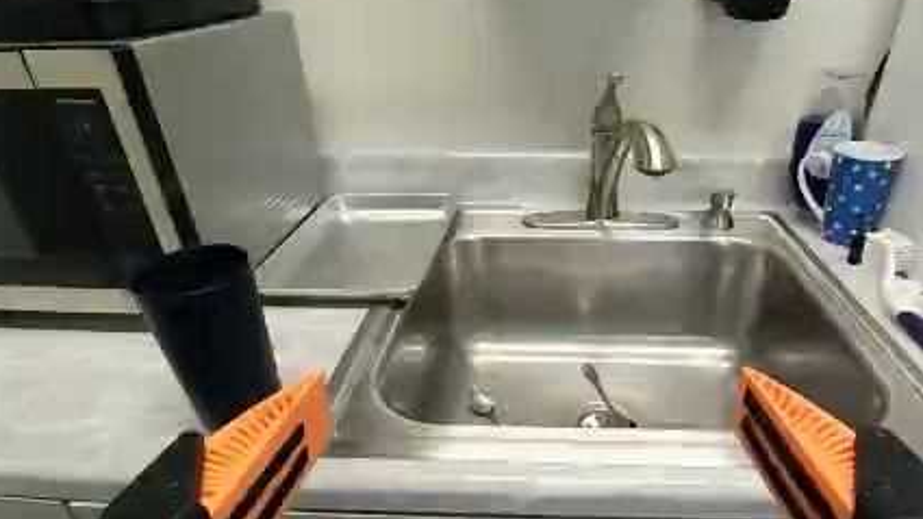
### For the black cup and the blue dotted mug to be equally far from the camera by moving only the black cup, should the black cup go toward the camera or away from the camera?
A. away from the camera B. toward the camera
A

### If the black cup slides right in the image, does the sideways gap between it and the blue dotted mug get smaller?
A. no B. yes
B

### A robot ignoring depth compares the image sizes of the blue dotted mug and the black cup. Would it overestimate or underestimate the true size of the black cup relative to the blue dotted mug?
A. underestimate B. overestimate
B

### Listing them left to right as the camera sees them, which should I name first, the blue dotted mug or the black cup?
A. the blue dotted mug B. the black cup
B

